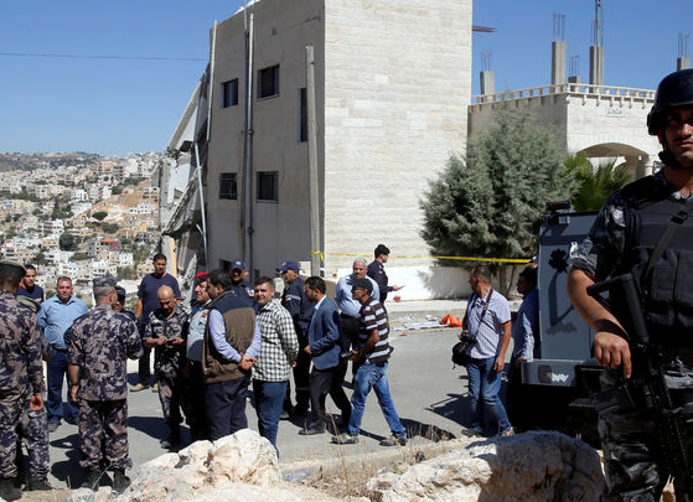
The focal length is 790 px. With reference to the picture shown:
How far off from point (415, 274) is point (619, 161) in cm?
1017

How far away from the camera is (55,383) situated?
8.79 meters

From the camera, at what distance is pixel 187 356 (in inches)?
282

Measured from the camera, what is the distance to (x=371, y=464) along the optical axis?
6.74 meters

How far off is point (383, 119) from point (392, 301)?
5474 millimetres

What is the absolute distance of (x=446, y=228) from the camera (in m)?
21.0

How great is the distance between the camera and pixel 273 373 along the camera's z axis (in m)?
6.91

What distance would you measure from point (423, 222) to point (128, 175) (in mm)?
56916

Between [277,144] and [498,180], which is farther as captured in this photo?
[277,144]

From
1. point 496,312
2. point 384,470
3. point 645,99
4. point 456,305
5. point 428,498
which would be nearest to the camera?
point 428,498

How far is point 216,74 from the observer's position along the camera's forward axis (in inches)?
1136

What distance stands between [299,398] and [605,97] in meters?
17.5

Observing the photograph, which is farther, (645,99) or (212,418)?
(645,99)

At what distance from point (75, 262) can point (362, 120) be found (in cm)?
1229

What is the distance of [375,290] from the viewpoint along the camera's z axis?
28.1 ft

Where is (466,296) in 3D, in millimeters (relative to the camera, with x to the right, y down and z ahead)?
(3208, 1226, 21027)

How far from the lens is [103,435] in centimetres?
665

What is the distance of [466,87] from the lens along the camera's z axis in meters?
23.0

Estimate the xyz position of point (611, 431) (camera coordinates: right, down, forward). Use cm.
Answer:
(103, 70, 303)

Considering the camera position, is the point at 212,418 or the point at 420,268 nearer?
the point at 212,418

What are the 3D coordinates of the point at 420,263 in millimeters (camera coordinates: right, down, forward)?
(2084, 351, 22142)

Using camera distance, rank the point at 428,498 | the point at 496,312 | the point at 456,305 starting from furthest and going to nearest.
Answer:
the point at 456,305, the point at 496,312, the point at 428,498

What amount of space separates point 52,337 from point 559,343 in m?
5.53
